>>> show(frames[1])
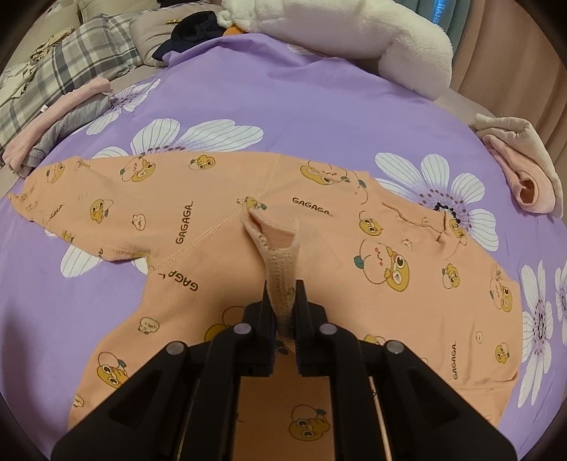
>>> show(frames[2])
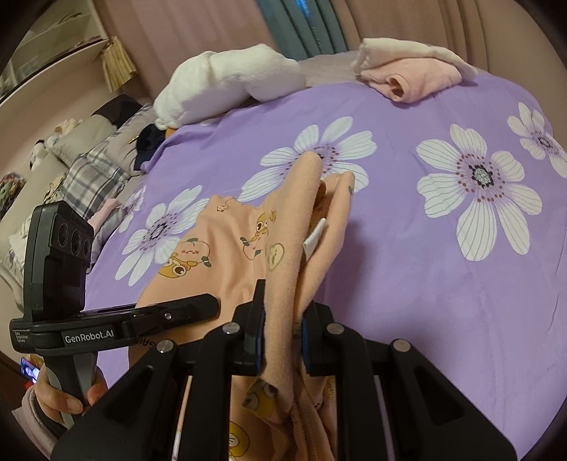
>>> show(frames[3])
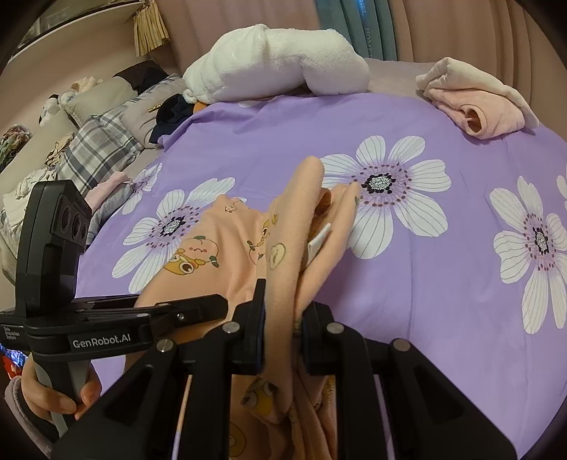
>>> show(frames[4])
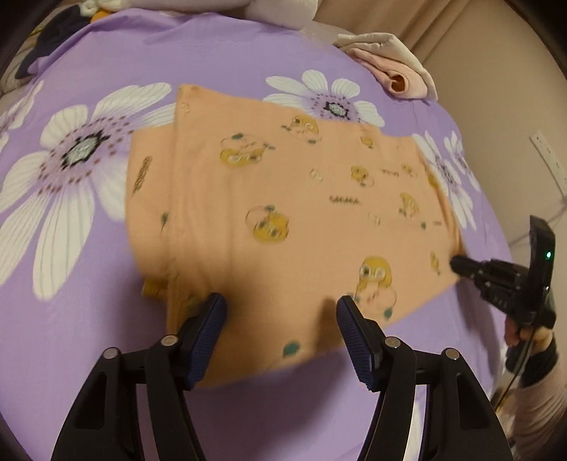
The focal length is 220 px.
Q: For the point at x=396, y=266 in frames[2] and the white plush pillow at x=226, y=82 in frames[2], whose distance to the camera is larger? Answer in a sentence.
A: My answer is the white plush pillow at x=226, y=82 in frames[2].
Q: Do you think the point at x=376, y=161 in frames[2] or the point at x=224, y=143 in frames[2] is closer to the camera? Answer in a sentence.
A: The nearer one is the point at x=376, y=161 in frames[2].
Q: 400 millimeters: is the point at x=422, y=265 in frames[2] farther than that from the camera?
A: No
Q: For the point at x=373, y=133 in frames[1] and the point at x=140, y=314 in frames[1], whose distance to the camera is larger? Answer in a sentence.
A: That would be the point at x=373, y=133 in frames[1].
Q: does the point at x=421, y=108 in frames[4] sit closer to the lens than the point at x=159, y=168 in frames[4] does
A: No
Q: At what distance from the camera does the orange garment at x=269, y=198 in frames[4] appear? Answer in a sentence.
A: It's about 153 millimeters away.
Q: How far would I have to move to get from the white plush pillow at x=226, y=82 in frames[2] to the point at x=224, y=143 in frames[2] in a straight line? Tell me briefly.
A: Estimated: 165 millimeters.
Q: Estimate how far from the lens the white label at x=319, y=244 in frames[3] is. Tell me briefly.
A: 122 millimeters, roughly.
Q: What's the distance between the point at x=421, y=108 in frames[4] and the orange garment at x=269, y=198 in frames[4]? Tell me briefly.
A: Looks like 594 millimeters.
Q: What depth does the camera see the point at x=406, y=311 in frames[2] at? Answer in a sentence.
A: Its depth is about 163 millimeters.
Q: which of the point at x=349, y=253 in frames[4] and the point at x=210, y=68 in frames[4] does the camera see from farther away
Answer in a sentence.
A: The point at x=210, y=68 in frames[4] is further.
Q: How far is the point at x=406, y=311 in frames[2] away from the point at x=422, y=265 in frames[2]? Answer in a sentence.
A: They're about 50 millimeters apart.
